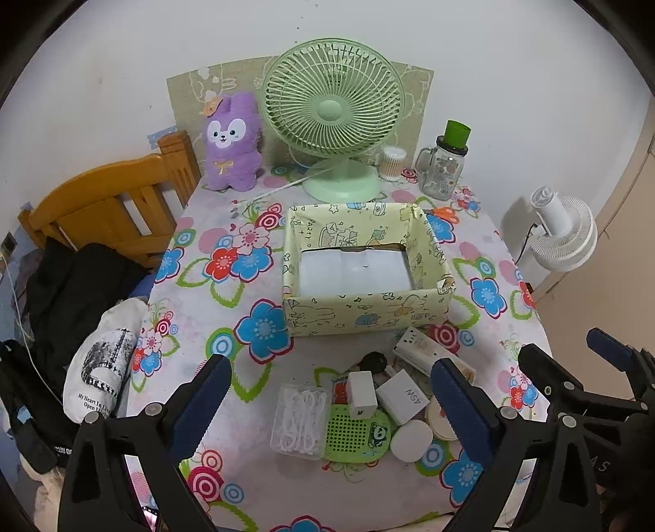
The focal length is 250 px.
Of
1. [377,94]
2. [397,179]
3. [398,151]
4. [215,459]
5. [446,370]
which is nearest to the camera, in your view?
[446,370]

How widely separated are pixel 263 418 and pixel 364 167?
54.1cm

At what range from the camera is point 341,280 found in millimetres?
377

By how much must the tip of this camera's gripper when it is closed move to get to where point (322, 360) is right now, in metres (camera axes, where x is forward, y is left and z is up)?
(0.185, 0.010, -0.062)

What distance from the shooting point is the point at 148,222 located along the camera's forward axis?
24.17 inches

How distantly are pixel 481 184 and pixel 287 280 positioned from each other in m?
0.715

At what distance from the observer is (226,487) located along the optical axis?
0.212m

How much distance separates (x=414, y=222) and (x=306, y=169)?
1.105ft

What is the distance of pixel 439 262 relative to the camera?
29.4cm

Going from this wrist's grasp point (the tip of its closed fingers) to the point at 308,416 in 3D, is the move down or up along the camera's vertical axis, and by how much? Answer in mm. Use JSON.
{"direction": "down", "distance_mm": 115}

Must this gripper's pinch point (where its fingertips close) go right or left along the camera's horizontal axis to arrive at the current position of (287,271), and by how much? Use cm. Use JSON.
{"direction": "left", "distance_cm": 4.7}

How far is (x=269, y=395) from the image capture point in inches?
11.27

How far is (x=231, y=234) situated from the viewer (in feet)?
1.427

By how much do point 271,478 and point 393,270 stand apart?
0.344m

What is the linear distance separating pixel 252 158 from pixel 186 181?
7.98 inches

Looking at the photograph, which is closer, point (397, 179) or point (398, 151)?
point (398, 151)

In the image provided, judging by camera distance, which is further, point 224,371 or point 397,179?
point 397,179

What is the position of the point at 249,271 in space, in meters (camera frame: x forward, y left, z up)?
(0.388, 0.130, 0.023)

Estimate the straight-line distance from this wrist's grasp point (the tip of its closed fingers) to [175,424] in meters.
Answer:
0.086

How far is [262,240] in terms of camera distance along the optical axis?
0.425m

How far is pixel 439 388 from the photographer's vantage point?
10.0 cm

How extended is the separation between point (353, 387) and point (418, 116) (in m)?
0.592

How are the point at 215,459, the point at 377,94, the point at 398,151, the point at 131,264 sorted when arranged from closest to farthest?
the point at 215,459 < the point at 377,94 < the point at 398,151 < the point at 131,264

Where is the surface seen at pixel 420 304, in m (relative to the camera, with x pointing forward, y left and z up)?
(0.274, -0.103, -0.022)

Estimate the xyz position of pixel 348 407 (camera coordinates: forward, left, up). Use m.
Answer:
(0.263, -0.022, -0.139)

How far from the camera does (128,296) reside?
642 millimetres
